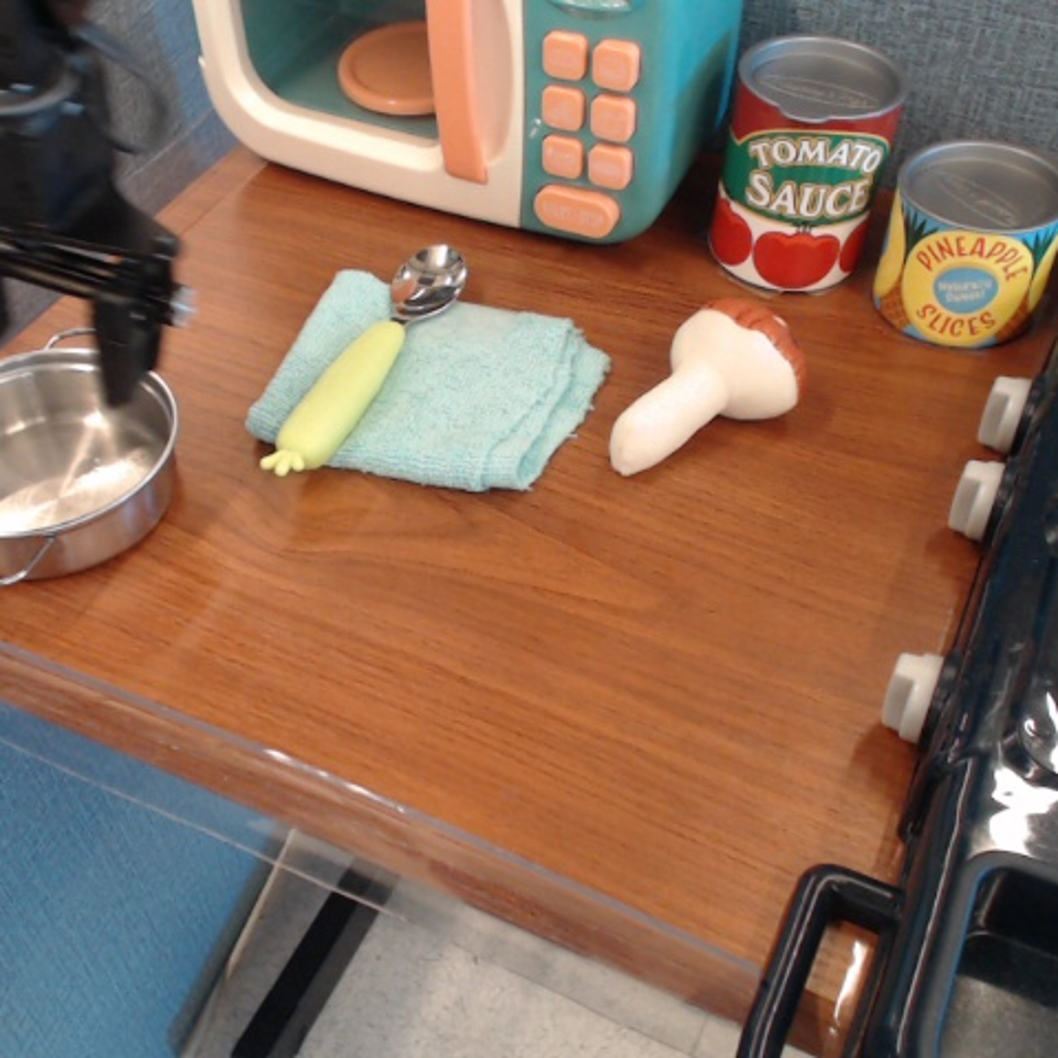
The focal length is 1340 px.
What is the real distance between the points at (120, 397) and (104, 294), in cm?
4.4
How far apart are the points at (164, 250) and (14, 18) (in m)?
0.077
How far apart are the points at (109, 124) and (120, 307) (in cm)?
5.9
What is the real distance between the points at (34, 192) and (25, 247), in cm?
3.8
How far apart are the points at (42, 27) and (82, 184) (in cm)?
5.5
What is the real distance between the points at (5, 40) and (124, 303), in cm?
8.3
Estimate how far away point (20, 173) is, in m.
0.395
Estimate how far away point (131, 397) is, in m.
0.450
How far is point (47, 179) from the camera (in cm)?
39.8
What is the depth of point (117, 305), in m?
0.417
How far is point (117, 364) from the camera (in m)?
0.437
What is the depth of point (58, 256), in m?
0.431
